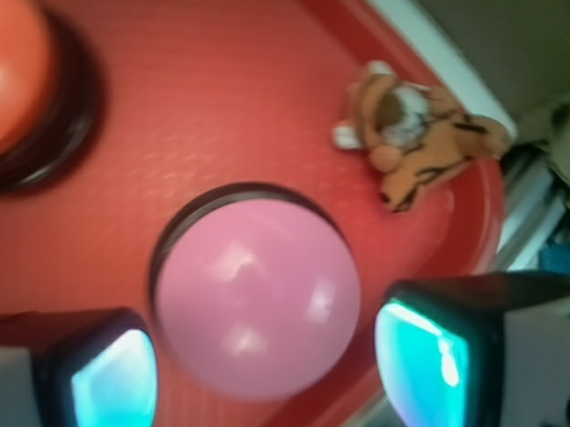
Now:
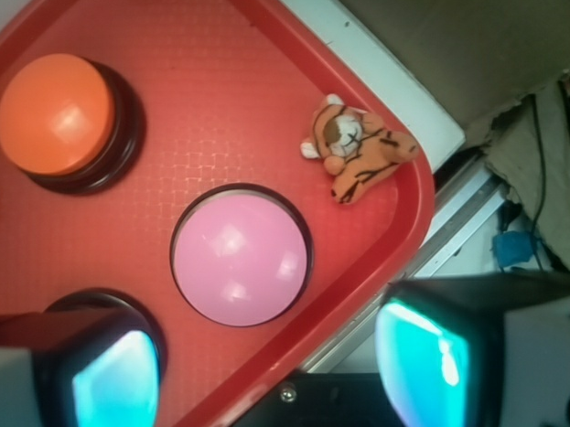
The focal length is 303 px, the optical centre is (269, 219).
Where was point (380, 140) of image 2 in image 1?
[454, 125]
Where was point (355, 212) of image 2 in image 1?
[401, 223]
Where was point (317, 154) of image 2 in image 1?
[357, 144]
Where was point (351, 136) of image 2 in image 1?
[420, 117]
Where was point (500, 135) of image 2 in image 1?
[555, 131]
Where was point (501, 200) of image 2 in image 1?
[562, 210]
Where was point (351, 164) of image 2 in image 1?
[410, 157]
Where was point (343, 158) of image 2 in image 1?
[400, 149]
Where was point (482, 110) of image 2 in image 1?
[544, 98]
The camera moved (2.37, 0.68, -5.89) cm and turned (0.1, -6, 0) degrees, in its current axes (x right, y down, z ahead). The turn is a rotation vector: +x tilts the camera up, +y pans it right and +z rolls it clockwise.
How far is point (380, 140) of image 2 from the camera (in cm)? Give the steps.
In image 1: (454, 125)
Lens distortion: too large to triangulate
Depth ≈ 16.7 cm
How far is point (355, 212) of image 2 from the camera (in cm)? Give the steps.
In image 1: (401, 223)
Lens distortion: small
With the camera's turn undone = (401, 223) rotated by (-0.1, 6, 0) degrees = (441, 224)
Parallax in x = 441 - 355 = 86 px
Pixels from centre = 441 - 269 = 172 px
Depth = (focal length · move right - pixels from centre · move ahead) / parallax = (303 · 2.37 - 172 · (-5.89)) / 86 = (718.11 - (-1013.08)) / 86 = 1731.19 / 86 = 20.1 cm
